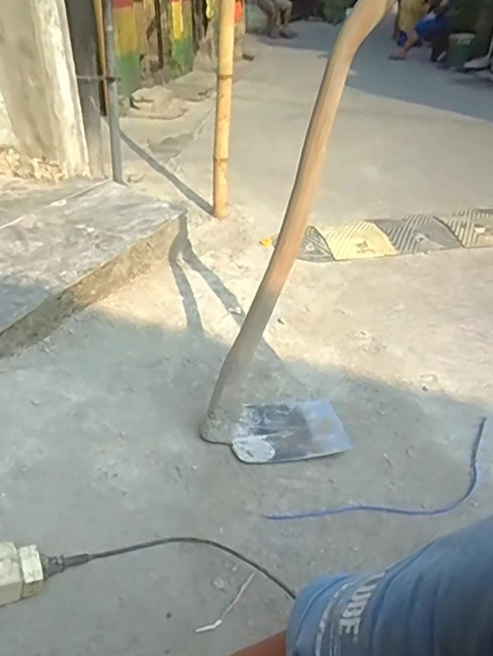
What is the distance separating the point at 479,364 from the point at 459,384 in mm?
132

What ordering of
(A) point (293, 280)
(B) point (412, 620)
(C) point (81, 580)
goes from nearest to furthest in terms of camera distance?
(B) point (412, 620)
(C) point (81, 580)
(A) point (293, 280)

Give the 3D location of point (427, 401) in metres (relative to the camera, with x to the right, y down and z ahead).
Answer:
(0.412, 0.167, 1.246)

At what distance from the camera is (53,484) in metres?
0.919

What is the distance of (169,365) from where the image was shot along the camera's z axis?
49.11 inches

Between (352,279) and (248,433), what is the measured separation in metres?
0.894

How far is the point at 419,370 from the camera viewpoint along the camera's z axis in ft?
4.445

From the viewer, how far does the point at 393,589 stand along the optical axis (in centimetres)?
24.3

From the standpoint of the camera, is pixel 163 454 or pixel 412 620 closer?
pixel 412 620

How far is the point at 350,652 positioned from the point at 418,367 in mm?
1185

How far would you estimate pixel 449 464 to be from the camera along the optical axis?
3.619 feet

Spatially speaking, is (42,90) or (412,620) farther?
(42,90)

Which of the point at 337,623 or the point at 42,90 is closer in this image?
the point at 337,623

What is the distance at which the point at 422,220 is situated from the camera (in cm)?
216.6

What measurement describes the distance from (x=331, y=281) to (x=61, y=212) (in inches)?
35.65

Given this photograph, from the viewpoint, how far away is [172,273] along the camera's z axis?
63.64 inches

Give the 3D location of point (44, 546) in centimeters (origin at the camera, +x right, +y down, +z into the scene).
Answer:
(-30.2, 32.8, 82.9)

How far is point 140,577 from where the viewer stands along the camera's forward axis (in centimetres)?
80.5

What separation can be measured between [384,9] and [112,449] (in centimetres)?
82.5

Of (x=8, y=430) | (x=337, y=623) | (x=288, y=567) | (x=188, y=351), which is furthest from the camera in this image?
(x=188, y=351)

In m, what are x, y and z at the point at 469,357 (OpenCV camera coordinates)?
(0.581, 0.076, 1.429)

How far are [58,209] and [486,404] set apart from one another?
1.412 metres

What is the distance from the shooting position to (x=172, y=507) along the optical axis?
91.8cm
